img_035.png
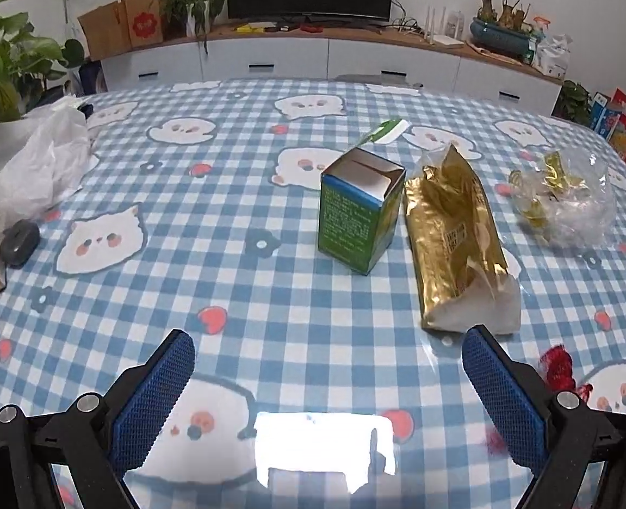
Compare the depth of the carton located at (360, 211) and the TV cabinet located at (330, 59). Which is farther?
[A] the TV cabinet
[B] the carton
[A] the TV cabinet
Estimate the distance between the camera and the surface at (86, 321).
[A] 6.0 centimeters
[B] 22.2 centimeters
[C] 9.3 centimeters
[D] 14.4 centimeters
[B] 22.2 centimeters
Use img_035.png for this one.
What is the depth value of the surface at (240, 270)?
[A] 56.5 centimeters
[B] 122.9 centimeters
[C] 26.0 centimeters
[C] 26.0 centimeters
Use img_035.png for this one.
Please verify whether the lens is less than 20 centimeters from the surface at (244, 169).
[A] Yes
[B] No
[B] No
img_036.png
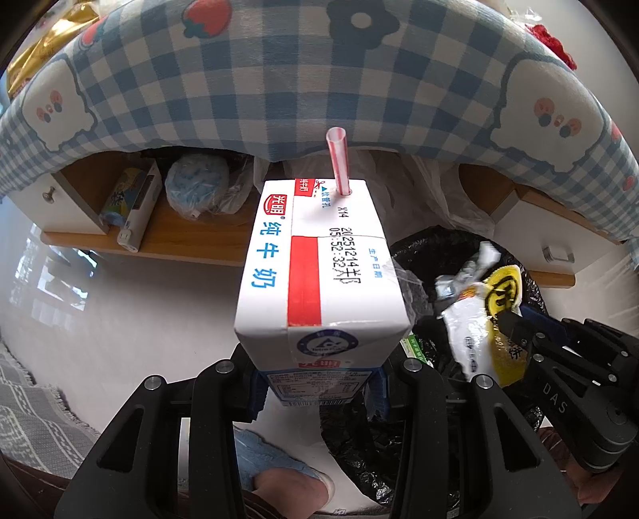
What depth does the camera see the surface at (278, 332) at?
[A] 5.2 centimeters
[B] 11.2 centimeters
[A] 5.2 centimeters
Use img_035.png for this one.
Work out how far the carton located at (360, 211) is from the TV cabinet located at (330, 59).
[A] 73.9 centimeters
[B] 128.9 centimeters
[B] 128.9 centimeters
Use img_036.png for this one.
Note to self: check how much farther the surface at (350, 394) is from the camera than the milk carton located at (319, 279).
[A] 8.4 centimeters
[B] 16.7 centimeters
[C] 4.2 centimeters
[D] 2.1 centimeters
[C] 4.2 centimeters
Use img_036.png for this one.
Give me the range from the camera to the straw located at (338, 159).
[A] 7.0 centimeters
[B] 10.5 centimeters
[A] 7.0 centimeters
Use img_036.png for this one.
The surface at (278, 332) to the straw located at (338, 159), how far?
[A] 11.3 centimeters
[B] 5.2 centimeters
[B] 5.2 centimeters
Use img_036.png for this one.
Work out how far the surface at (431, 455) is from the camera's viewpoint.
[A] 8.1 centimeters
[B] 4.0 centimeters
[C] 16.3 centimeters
[B] 4.0 centimeters
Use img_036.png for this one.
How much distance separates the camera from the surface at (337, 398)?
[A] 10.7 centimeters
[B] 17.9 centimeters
[A] 10.7 centimeters
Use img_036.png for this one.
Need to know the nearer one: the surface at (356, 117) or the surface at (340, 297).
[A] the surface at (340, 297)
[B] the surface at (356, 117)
[A] the surface at (340, 297)
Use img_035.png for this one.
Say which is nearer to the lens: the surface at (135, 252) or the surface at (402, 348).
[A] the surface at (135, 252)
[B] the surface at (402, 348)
[B] the surface at (402, 348)
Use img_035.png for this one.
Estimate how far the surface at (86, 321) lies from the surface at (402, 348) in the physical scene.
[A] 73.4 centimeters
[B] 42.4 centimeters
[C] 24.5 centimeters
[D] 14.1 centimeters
[C] 24.5 centimeters
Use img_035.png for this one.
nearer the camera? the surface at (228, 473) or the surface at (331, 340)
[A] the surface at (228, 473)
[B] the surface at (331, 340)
[A] the surface at (228, 473)
